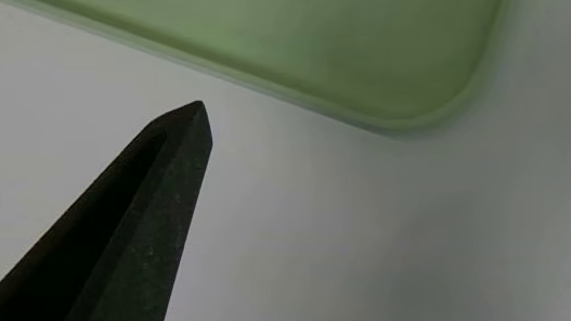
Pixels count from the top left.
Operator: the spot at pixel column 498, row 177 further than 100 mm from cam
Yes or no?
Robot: Yes.
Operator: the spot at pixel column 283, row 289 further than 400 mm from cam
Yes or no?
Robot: No.
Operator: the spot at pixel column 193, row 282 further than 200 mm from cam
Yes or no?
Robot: Yes.
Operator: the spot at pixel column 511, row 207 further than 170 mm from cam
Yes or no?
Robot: Yes.
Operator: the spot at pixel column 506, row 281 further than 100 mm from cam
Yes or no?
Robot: Yes.
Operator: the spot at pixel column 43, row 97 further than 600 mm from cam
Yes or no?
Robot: No.
